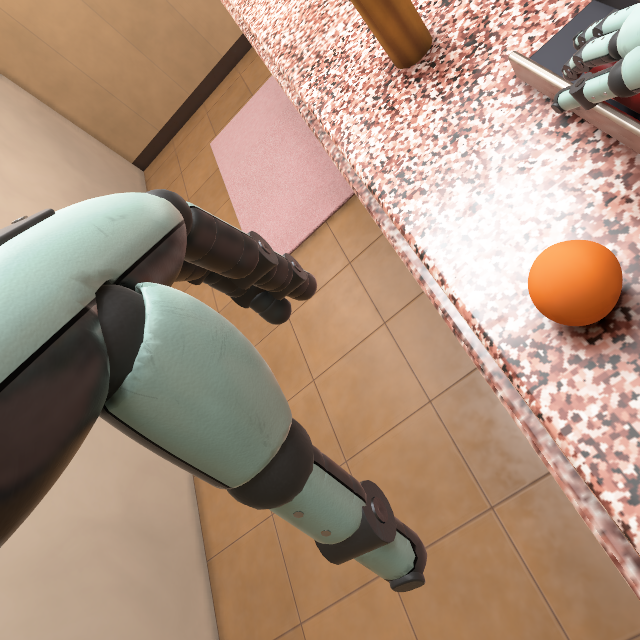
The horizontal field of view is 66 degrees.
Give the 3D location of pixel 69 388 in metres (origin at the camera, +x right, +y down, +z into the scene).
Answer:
(-0.032, 0.009, 0.063)

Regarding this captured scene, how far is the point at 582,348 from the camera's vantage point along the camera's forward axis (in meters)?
0.291

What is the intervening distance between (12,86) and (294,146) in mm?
1675

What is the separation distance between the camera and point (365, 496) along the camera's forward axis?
10.7 cm

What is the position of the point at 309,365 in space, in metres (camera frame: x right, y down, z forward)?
(-0.035, 0.150, 1.621)

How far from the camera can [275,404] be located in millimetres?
89

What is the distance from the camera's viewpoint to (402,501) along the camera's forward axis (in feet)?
4.059

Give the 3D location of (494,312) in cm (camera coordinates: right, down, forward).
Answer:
(11.9, -0.5, 33.5)

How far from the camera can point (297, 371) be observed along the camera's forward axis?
1.644 metres

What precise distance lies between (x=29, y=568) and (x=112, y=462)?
15.97 inches

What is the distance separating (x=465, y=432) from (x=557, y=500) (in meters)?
0.248

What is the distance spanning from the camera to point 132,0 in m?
2.588

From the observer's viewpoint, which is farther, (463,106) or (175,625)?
(175,625)

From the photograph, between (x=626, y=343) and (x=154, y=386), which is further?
(x=626, y=343)

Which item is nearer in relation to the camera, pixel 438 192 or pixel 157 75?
pixel 438 192

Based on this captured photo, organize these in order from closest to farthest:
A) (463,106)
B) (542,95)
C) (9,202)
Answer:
(542,95) < (463,106) < (9,202)

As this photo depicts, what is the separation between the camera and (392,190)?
0.444 meters

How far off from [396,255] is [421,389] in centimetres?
46.4

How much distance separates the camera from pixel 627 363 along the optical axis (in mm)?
273

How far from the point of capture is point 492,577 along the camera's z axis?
1046 mm

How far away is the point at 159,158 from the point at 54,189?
0.984 meters

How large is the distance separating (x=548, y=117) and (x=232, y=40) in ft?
9.787

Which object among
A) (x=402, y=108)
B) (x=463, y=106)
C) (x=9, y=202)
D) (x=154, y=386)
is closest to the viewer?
(x=154, y=386)
